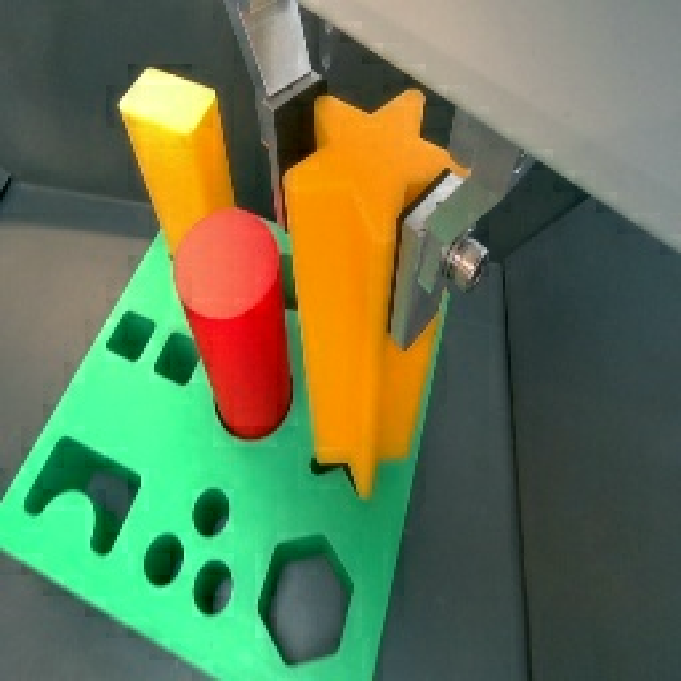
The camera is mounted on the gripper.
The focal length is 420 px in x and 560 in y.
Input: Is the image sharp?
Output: It is fairly clear but a little soft, with low resolution.
Input: What's the distance to pixel [618, 118] from the camera position? Use a full sentence.
Output: In camera coordinates, pixel [618, 118] has a depth of 6.0 cm.
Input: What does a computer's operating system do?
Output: It manages the hardware and lets other programs run.
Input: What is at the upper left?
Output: A yellow rectangular block
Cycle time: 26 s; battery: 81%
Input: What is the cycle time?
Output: 26 seconds
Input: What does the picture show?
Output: A metal gripper holds an orange star-shaped block over a green board with shaped holes, where a red cylinder and a yellow block also stand.
Input: How far is the board at [107, 453] from pixel [333, 490]? Use a full sentence.
Output: The real-world distance between the board at [107, 453] and pixel [333, 490] is approximately 14.3 cm.
